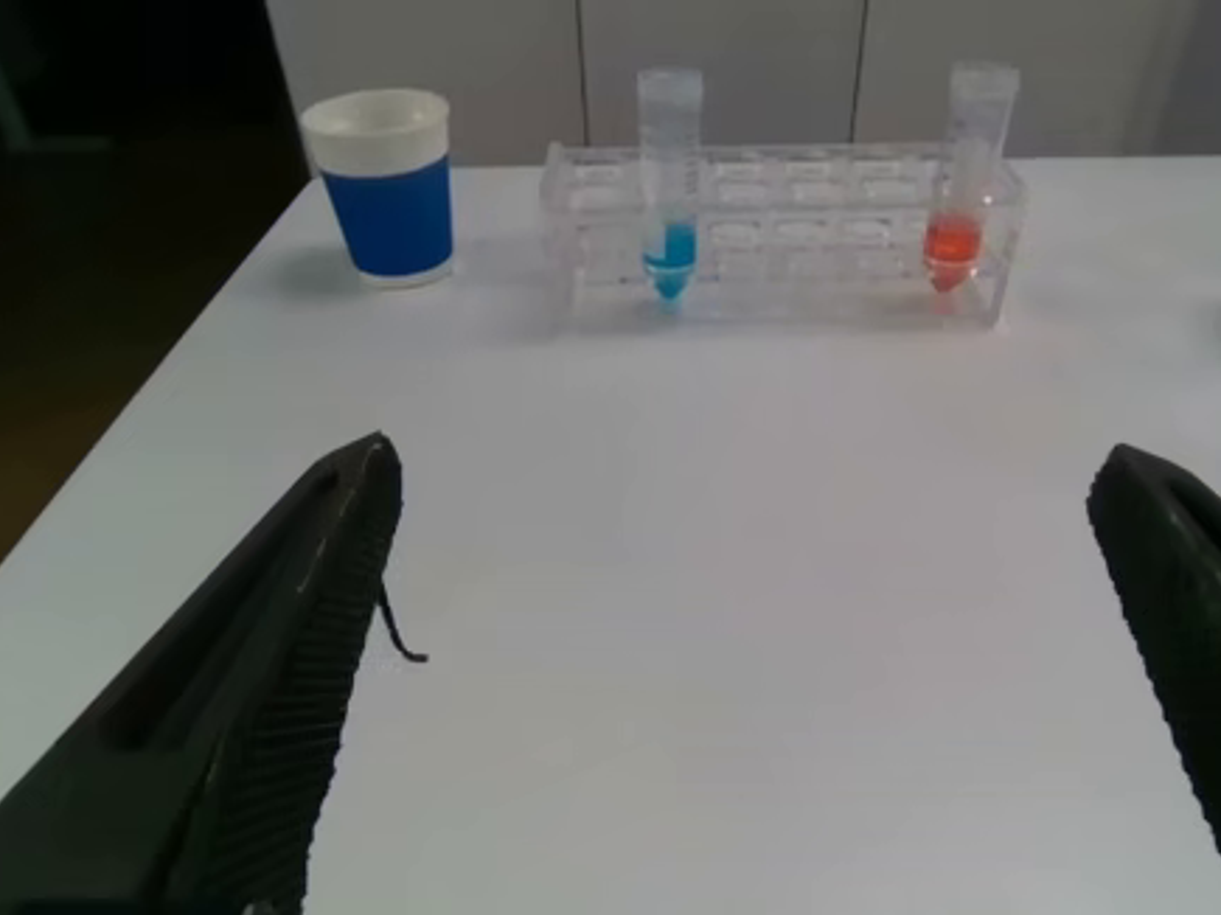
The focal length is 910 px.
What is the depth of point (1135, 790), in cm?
27.3
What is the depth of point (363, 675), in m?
0.312
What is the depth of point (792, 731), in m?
0.292
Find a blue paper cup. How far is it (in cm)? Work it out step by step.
Position in the image: (374, 130)
Opposite edges: (374, 90), (379, 284)
Size in pixels = √((379 − 374)² + (284 − 90)²) = 194 px
Physical size ≈ 10.7 cm
Distance = focal length × physical size ÷ size in pixels = 910 × 10.7 ÷ 194 = 50.2 cm
